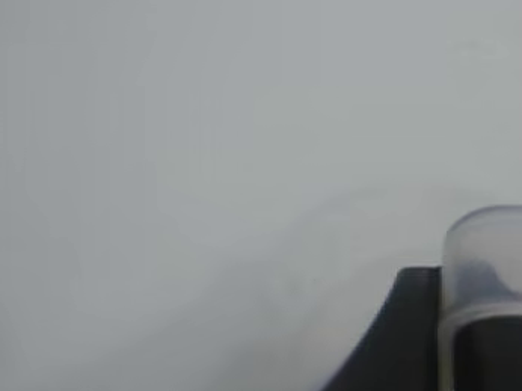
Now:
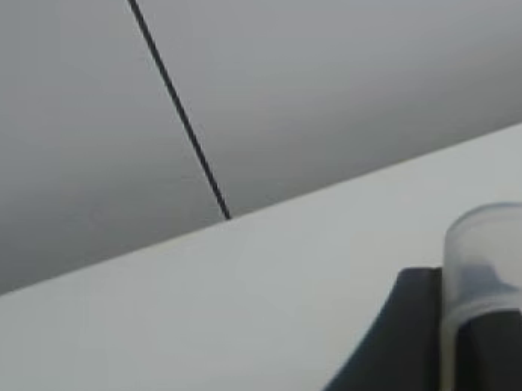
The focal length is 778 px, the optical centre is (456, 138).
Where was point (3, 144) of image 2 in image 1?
out of view
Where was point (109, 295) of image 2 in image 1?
out of view
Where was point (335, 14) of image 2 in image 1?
out of view
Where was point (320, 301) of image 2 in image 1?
out of view
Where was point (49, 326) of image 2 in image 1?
out of view
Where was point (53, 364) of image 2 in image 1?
[56, 13]
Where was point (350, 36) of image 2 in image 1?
out of view
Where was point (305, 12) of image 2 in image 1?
out of view
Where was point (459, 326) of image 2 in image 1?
on the gripper
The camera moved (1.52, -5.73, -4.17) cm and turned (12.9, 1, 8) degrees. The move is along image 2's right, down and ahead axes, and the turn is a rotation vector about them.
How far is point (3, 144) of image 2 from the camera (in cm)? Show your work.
Match in image 1: out of view, so can't triangulate
Estimated depth ≈ 41.4 cm
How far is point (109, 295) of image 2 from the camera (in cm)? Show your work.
Match in image 1: out of view, so can't triangulate
Estimated depth ≈ 38.1 cm
